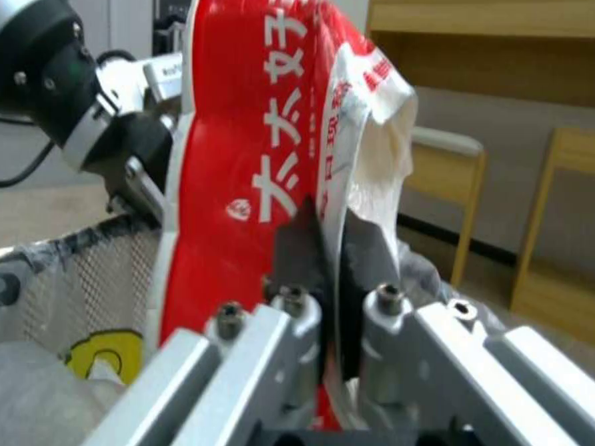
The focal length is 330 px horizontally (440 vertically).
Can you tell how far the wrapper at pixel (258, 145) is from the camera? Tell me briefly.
148 mm from the camera.

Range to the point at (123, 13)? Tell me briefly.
Estimated at 1941 mm.

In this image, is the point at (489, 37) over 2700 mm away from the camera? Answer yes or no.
no

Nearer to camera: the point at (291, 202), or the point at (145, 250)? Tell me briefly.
I'd say the point at (291, 202).

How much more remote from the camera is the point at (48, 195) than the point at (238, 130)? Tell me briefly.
That's about 1246 mm.

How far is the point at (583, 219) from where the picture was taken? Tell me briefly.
It's roughly 1386 mm from the lens.

